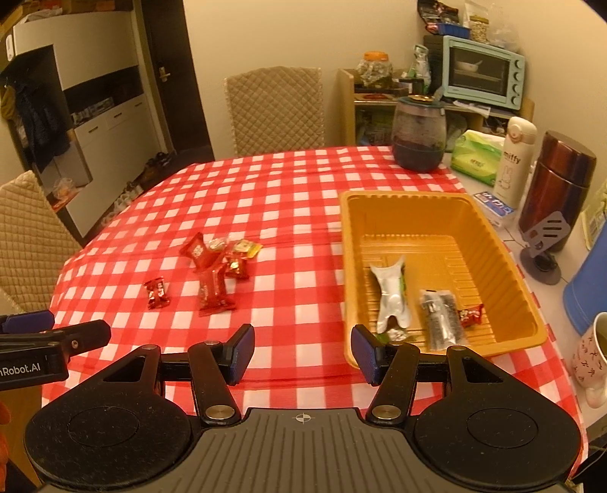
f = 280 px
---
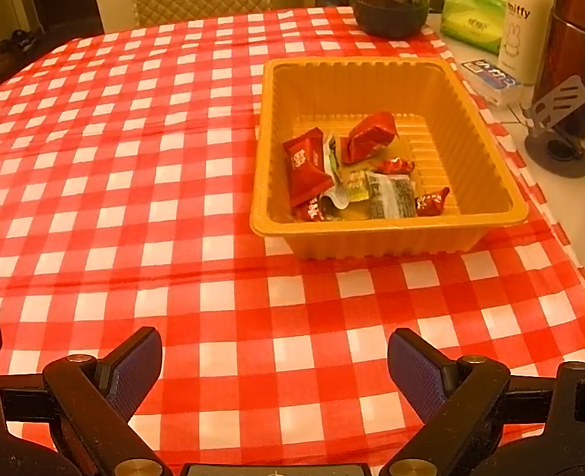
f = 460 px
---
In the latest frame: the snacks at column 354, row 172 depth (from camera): 44 cm
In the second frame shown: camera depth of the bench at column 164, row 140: 52 cm
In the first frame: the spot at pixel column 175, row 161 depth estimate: 283 cm
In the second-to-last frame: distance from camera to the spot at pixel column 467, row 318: 29 cm
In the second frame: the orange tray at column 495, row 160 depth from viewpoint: 38 cm
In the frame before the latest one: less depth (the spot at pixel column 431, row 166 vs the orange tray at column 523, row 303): The orange tray at column 523, row 303
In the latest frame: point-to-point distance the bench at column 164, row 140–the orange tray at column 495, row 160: 36 cm
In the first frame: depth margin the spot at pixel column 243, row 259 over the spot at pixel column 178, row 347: 10 cm
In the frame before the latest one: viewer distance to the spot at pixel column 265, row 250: 43 cm
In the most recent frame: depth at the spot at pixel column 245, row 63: 64 cm
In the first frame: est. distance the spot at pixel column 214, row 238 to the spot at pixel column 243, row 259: 9 cm
